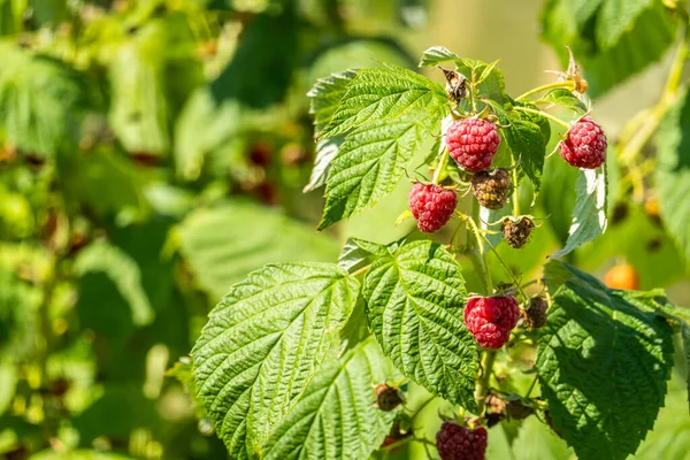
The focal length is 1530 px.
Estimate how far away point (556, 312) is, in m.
0.570
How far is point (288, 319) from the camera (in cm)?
55.3
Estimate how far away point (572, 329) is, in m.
0.571
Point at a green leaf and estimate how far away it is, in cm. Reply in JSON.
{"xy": [268, 346], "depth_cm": 55.0}
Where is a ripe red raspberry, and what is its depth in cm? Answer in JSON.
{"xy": [491, 319], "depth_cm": 52.9}
